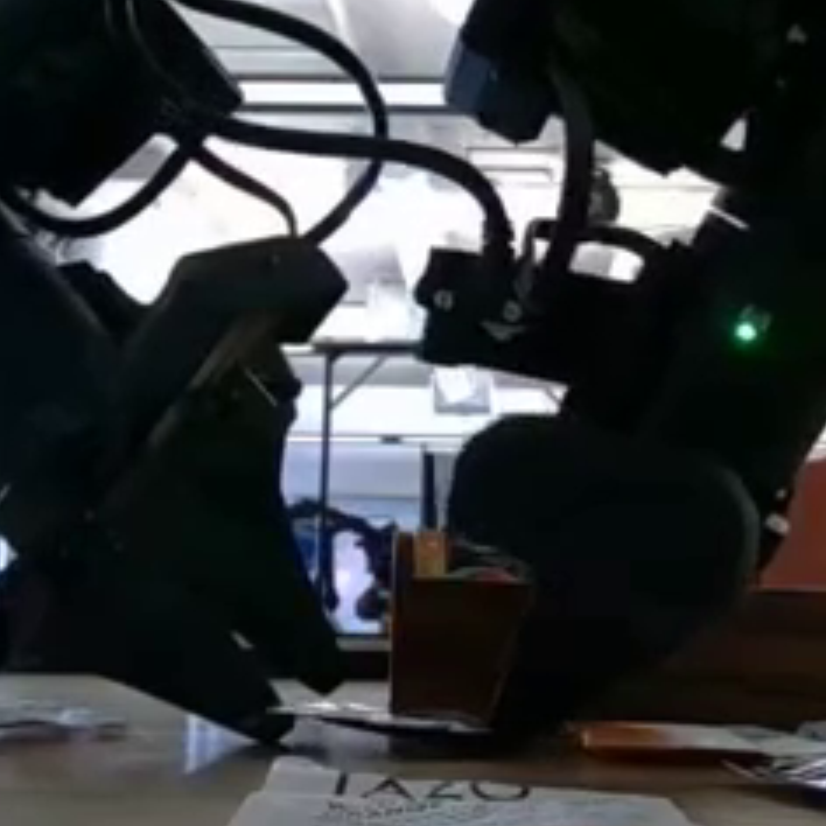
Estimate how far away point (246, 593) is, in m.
0.297
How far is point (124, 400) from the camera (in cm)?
29.4
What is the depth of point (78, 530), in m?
0.337
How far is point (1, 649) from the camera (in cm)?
37.1
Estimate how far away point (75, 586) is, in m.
0.330
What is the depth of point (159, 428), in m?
0.293
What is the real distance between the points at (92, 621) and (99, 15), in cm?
16.3
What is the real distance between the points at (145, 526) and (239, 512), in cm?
2.9
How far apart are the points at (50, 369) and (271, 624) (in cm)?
9.0
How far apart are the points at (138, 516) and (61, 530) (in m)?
0.053
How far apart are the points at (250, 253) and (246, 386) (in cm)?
5.0
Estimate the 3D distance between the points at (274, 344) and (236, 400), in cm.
2.2
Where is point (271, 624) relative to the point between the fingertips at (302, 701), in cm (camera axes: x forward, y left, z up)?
-2.2, 0.4, 2.4
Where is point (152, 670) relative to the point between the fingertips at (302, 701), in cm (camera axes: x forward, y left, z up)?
-0.4, 4.1, 0.9
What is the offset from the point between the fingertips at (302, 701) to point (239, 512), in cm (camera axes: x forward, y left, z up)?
-1.2, 1.5, 5.3
